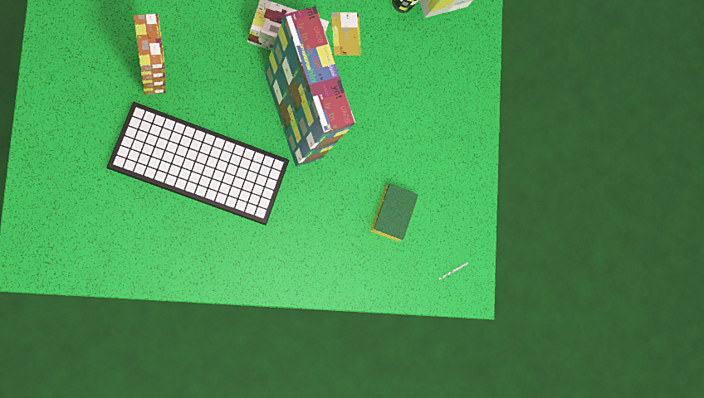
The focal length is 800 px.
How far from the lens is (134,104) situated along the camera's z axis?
145.0 centimetres

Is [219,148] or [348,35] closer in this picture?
[219,148]

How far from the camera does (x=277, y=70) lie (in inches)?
55.16

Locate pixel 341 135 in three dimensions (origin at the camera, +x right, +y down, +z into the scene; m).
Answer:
(-0.017, -0.104, 1.311)

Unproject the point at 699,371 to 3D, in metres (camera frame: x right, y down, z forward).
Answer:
(1.033, 0.515, 2.393)

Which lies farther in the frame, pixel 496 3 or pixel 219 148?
pixel 496 3

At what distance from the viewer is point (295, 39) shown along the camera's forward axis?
4.026 ft

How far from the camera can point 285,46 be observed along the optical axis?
1.29 metres

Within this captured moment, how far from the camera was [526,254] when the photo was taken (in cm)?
232.7

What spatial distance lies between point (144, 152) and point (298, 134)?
0.924 ft

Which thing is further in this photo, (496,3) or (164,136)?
(496,3)

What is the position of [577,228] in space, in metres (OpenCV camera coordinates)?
(0.665, 0.087, 2.372)

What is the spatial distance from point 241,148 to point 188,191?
0.12m

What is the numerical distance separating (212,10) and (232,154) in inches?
11.10

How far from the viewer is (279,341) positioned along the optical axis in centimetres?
214.3

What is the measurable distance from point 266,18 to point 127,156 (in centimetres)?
35.1

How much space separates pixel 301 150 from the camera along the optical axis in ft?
4.63

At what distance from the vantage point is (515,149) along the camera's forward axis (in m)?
2.37

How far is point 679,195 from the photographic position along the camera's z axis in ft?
8.07

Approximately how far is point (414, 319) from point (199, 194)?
37.93 inches

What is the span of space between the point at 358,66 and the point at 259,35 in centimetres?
20.9
